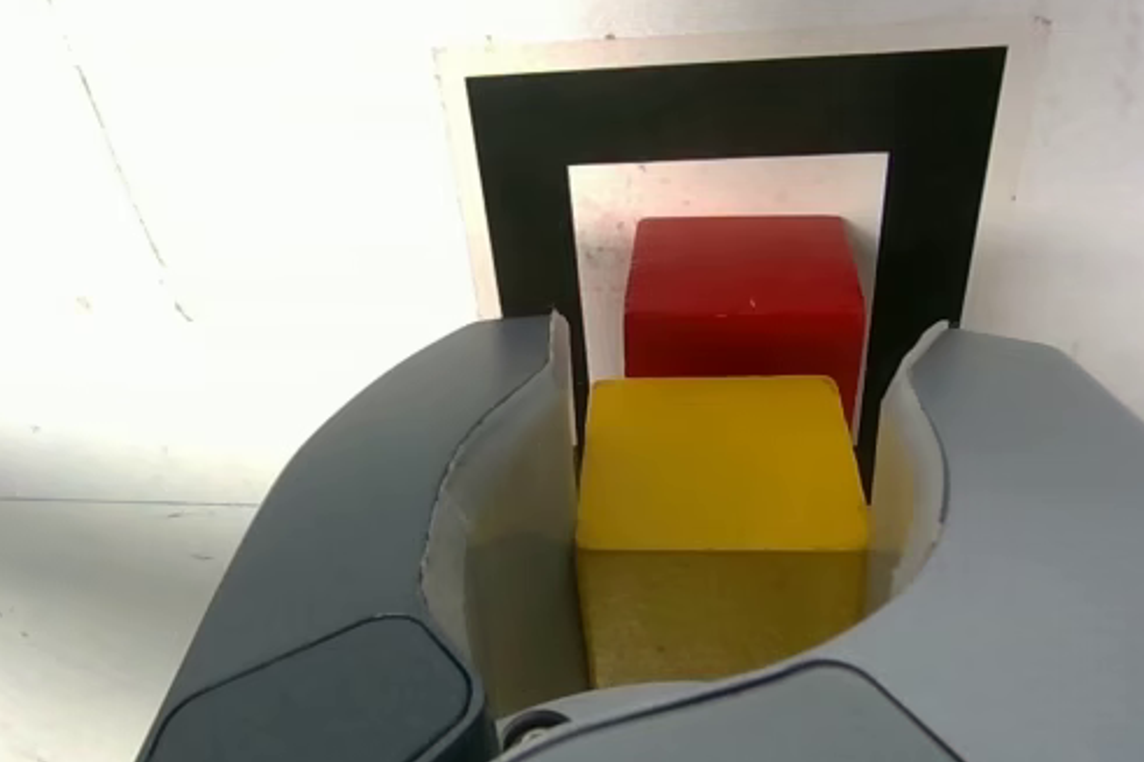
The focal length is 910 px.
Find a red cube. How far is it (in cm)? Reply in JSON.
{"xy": [730, 297], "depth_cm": 15.6}
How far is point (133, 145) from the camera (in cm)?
19.0
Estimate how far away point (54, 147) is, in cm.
19.3
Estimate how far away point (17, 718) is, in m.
0.33
